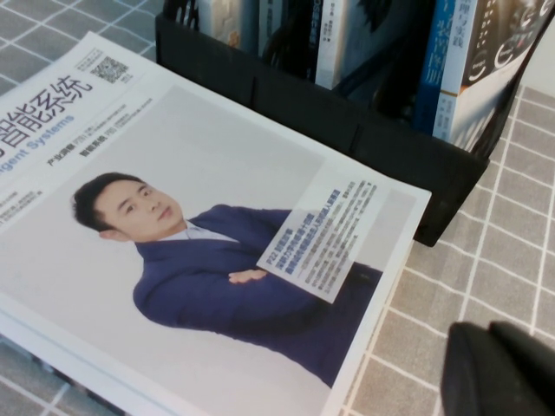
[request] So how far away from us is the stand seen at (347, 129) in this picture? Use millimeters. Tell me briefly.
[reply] The range from the camera to the stand seen at (347, 129) is 363 mm.
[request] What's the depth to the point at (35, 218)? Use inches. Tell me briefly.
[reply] The point at (35, 218) lies at roughly 12 in from the camera.
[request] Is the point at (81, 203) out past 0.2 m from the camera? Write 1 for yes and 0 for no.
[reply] 1
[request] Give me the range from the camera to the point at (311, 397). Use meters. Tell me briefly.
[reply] The point at (311, 397) sits 0.27 m from the camera.
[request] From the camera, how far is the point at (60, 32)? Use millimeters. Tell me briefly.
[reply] The point at (60, 32) sits 474 mm from the camera.
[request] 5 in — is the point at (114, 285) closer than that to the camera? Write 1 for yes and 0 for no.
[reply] 0
